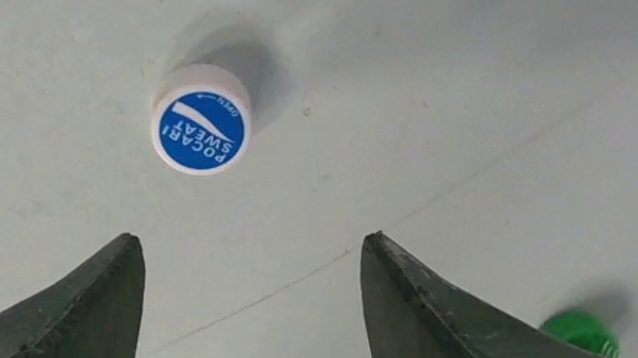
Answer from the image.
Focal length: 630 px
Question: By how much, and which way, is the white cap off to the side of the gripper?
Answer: 1.3 cm to the left

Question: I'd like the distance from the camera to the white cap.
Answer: 17.4 cm

